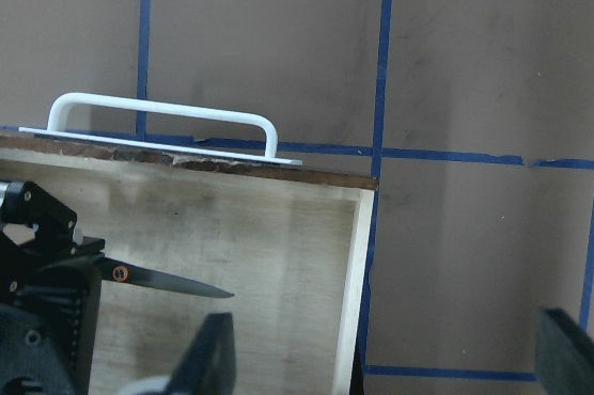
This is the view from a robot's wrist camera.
Q1. From the tips of the fingers, how far forward along the approach axis is the blade at [114, 271]?
A1. around 17.9 centimetres

Q2. Find the distance between the handle at [62, 106] and the camera.
A2. around 35.7 centimetres

Q3. How far do I shift left or right to line up with the handle at [62, 106]?
A3. left: 21.7 centimetres

Q4. How much up-down offset separates the handle at [62, 106] from the TCP's approach line in the tool frame?
A4. up: 6.4 centimetres

